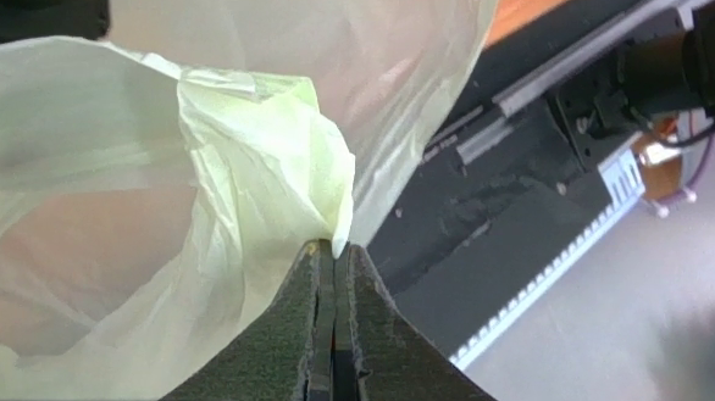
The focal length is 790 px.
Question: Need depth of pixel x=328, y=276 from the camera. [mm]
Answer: Roughly 129 millimeters.

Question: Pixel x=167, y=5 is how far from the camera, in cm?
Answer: Roughly 39.2 centimeters.

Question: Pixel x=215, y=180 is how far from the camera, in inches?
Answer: Roughly 6.3 inches.

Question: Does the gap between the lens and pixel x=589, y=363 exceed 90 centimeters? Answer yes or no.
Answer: No.

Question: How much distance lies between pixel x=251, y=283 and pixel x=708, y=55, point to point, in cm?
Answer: Roughly 48.5 centimeters.

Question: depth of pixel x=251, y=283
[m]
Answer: Roughly 0.162 meters.

